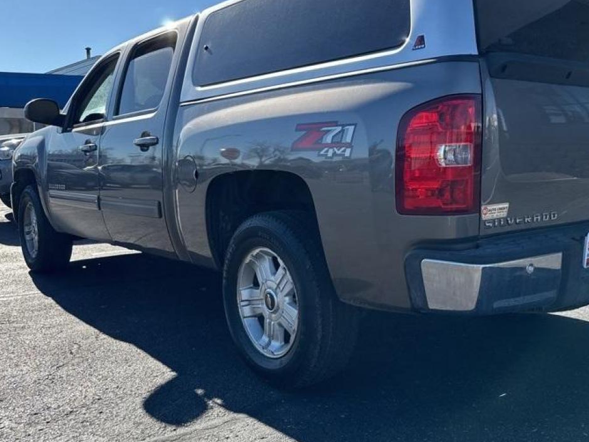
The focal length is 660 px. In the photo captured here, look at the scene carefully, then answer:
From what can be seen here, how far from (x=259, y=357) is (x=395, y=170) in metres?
1.37

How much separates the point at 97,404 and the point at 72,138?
2.71 metres

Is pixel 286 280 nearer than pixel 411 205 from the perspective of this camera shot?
No

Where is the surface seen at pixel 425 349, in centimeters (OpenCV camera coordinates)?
(77, 75, 385)

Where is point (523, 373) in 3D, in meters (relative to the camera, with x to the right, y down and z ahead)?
(1.19, 0.79, 3.39)

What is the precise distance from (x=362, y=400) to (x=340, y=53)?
163cm

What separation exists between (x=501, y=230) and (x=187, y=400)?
1.70 metres

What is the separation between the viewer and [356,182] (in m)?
2.70

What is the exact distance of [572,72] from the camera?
2.77 m

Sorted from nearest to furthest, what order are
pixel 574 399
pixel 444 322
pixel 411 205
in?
1. pixel 411 205
2. pixel 574 399
3. pixel 444 322

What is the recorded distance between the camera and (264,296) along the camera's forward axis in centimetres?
343

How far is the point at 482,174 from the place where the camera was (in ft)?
8.18

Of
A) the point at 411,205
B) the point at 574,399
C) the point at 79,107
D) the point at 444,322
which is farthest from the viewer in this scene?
the point at 79,107

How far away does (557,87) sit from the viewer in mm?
2739

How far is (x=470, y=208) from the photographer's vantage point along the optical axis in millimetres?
2495

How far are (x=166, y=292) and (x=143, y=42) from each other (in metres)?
2.00

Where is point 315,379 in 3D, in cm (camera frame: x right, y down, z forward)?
(10, 74, 312)

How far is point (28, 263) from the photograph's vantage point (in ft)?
20.9

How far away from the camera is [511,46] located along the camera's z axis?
2706 mm

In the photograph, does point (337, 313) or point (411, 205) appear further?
point (337, 313)

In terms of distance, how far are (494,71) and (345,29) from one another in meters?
0.80

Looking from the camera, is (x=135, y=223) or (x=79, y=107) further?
(x=79, y=107)

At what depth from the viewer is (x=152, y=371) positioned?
365 cm
